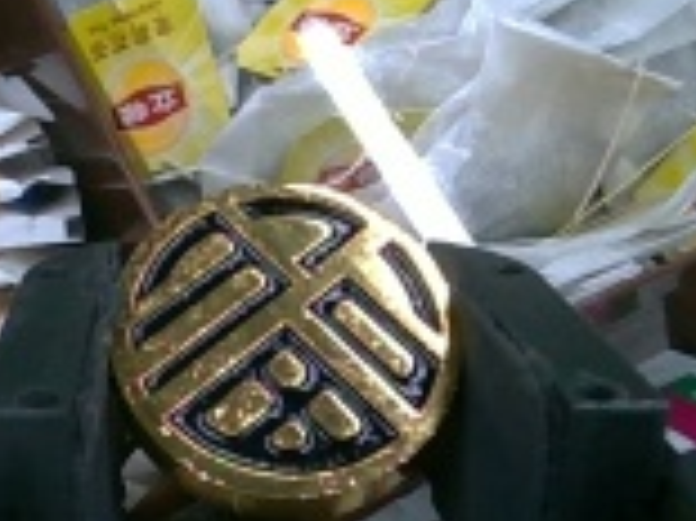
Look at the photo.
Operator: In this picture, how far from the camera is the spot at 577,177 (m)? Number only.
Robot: 0.157
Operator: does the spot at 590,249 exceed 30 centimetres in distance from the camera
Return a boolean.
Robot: False
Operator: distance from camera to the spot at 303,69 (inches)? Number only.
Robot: 5.6
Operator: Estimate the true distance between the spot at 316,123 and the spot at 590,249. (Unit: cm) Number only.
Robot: 4.1
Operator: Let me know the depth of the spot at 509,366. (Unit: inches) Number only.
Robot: 3.2
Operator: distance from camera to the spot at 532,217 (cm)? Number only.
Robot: 15.7
